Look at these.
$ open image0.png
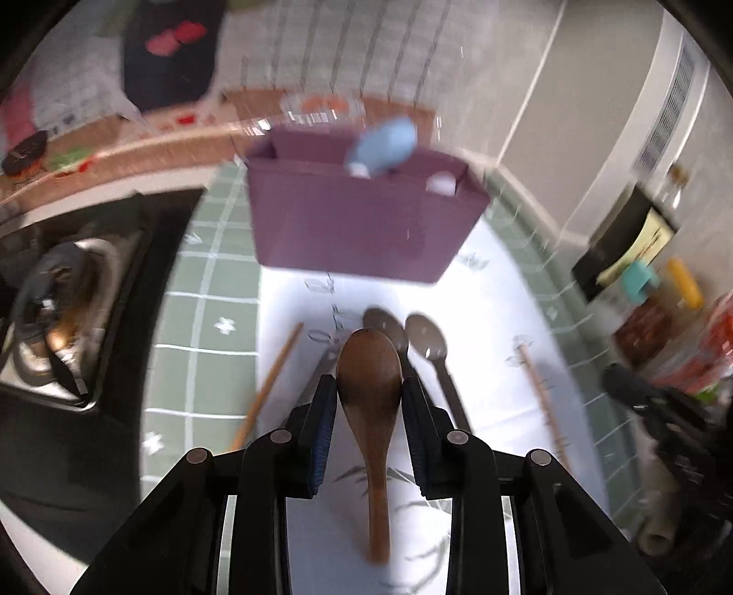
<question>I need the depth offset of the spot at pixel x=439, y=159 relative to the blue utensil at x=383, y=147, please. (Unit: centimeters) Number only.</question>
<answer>5.4</answer>
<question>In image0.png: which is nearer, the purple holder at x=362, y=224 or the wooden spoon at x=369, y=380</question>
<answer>wooden spoon</answer>
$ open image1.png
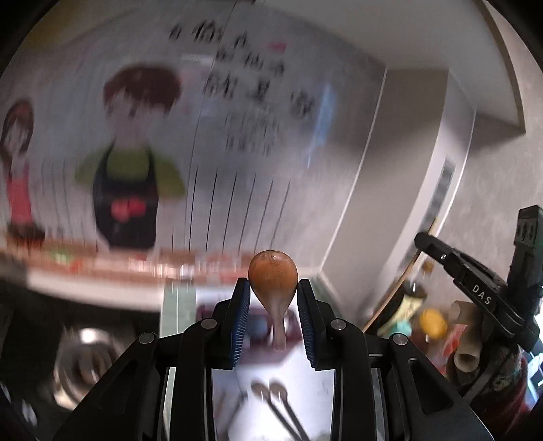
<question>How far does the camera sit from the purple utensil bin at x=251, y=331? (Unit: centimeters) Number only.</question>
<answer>32.2</answer>
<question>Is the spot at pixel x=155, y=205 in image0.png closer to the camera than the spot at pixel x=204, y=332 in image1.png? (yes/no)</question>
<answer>No</answer>
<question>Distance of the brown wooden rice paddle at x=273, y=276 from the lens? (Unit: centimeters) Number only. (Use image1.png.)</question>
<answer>12.2</answer>
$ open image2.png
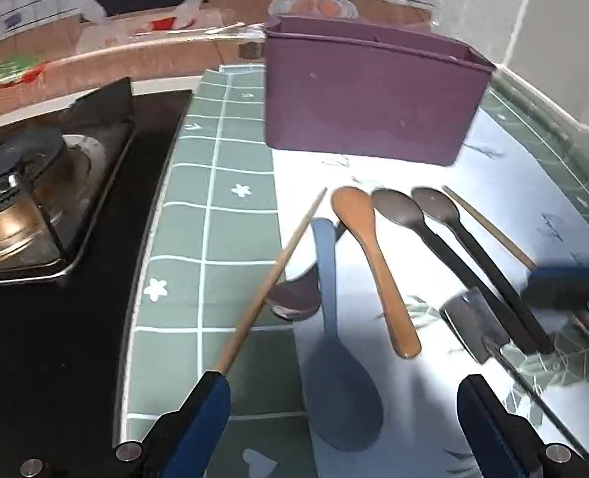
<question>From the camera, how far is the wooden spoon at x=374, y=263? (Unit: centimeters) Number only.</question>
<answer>21.8</answer>
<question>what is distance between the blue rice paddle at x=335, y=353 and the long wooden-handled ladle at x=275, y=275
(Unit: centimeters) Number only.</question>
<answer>5.9</answer>
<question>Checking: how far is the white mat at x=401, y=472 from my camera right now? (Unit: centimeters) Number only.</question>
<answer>13.3</answer>
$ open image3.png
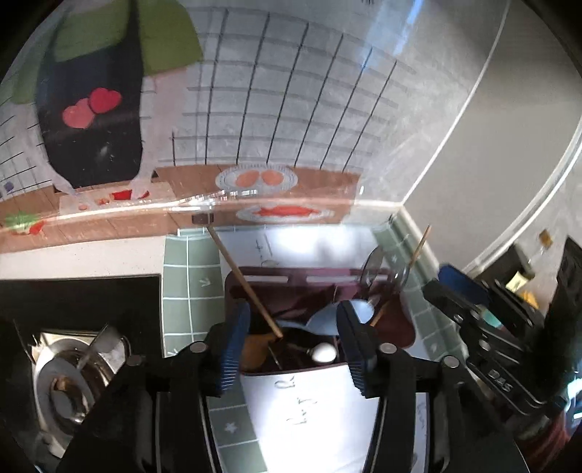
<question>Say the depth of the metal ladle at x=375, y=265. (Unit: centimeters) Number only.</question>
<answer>20.3</answer>
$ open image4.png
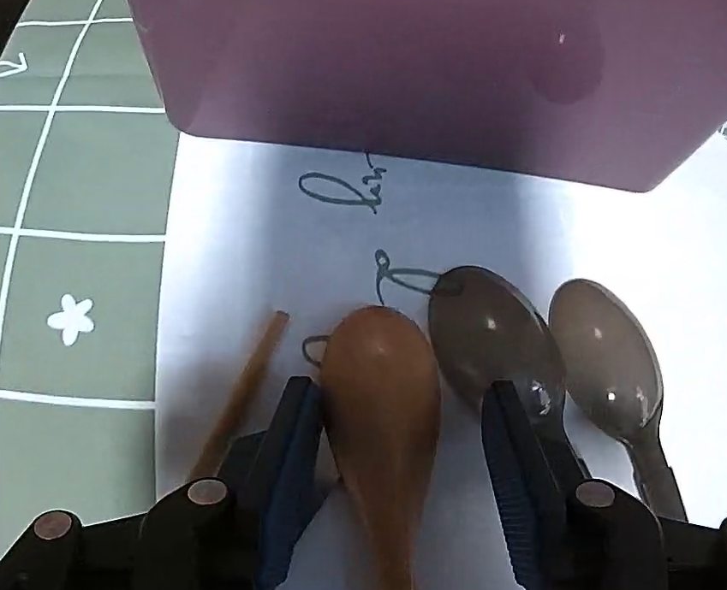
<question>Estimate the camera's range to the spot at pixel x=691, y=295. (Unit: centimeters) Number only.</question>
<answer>15.3</answer>
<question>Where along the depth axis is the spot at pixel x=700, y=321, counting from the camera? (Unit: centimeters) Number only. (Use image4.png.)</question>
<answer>15.0</answer>
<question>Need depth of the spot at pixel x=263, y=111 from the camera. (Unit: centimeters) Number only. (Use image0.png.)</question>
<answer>30.1</answer>
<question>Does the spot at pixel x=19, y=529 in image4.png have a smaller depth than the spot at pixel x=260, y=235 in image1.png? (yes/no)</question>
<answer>Yes</answer>
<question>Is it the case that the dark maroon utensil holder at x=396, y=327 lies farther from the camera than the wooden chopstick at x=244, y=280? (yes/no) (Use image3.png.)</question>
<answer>Yes</answer>
